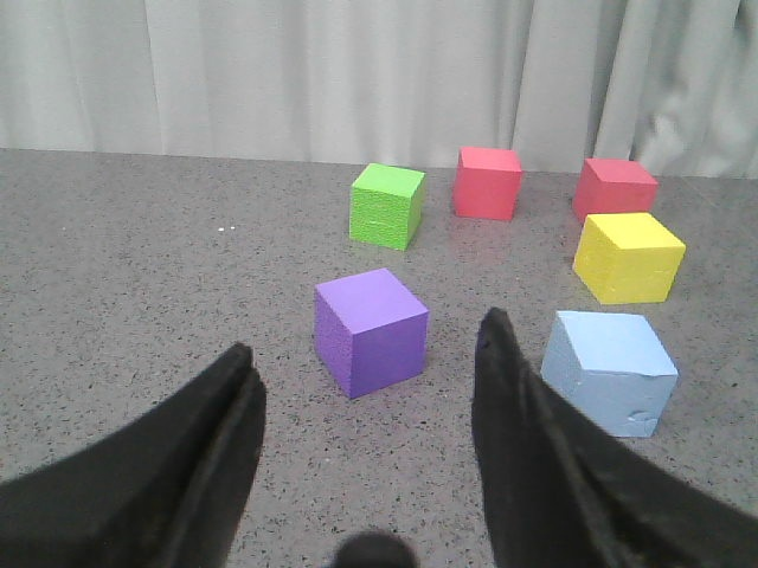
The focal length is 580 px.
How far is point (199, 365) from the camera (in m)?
0.424
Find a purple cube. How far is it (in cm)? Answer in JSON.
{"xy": [372, 322], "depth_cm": 38.2}
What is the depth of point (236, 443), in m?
0.096
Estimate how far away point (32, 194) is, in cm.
62.5
